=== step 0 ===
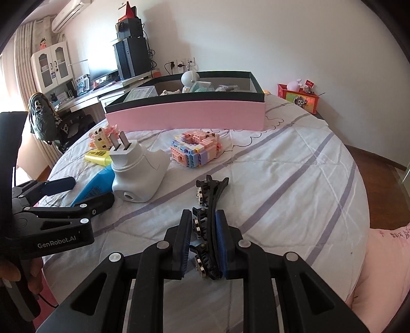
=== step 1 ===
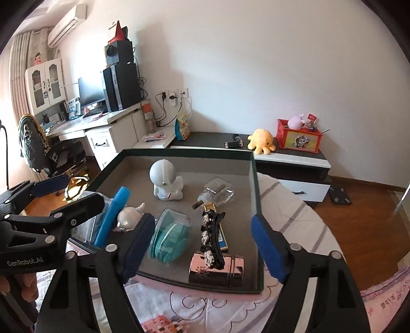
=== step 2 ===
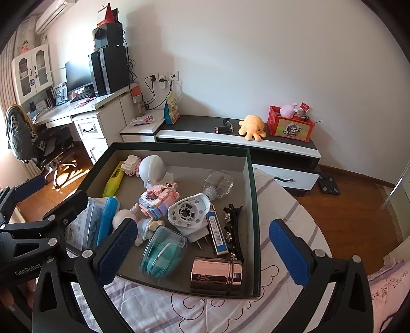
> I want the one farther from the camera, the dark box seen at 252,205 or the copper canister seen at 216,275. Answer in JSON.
{"result": "dark box"}
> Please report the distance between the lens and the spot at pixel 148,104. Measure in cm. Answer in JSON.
{"result_cm": 121.2}
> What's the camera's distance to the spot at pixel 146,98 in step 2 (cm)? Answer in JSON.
{"result_cm": 117.5}
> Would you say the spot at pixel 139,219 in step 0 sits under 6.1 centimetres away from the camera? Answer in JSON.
{"result": false}
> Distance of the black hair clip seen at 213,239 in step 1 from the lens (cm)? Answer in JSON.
{"result_cm": 15.0}
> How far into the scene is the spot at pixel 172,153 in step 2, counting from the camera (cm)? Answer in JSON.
{"result_cm": 29.3}
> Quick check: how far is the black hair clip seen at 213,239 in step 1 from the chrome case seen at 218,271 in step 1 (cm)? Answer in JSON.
{"result_cm": 3.4}
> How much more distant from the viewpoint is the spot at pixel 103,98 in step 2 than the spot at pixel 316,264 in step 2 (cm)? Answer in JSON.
{"result_cm": 74.9}
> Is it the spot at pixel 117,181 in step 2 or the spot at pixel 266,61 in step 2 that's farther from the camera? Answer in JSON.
{"result": "spot at pixel 266,61 in step 2"}
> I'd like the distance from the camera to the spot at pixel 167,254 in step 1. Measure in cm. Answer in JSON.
{"result_cm": 15.4}
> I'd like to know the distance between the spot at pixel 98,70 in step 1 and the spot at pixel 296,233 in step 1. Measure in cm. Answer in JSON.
{"result_cm": 171.5}
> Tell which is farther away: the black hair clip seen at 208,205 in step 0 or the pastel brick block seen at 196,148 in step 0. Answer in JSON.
{"result": "pastel brick block"}
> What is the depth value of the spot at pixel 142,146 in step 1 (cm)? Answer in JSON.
{"result_cm": 109.8}
